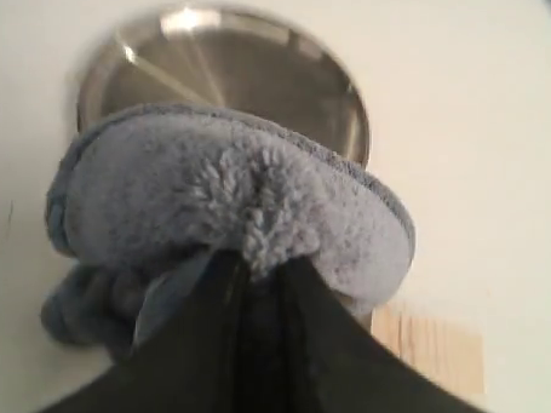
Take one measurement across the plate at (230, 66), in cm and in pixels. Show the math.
Physical size ≈ 25.7 cm
Opposite edges: (90, 60), (359, 93)
Size in the image = √((359 − 90)² + (93 − 60)²) = 271 px
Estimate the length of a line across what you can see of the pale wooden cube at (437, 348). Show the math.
Physical size ≈ 8.2 cm
Opposite edges: (374, 317), (484, 372)
Size in the image = √((484 − 374)² + (372 − 317)²) = 123 px
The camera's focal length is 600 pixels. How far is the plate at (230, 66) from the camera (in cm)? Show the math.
Distance = focal length × physical size / size in the image = 600 × 25.7 / 271 = 56.9 cm
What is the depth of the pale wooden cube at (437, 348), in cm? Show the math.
Distance = focal length × physical size / size in the image = 600 × 8.2 / 123 = 40.0 cm
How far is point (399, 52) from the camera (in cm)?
63.8
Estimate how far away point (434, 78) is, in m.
0.63
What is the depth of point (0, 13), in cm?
56.6
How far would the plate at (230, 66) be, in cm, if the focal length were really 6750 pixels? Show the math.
Distance = focal length × physical size / size in the image = 6750 × 25.7 / 271 = 640.1 cm
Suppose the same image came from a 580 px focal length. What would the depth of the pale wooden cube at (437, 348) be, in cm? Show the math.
Distance = focal length × physical size / size in the image = 580 × 8.2 / 123 = 38.7 cm
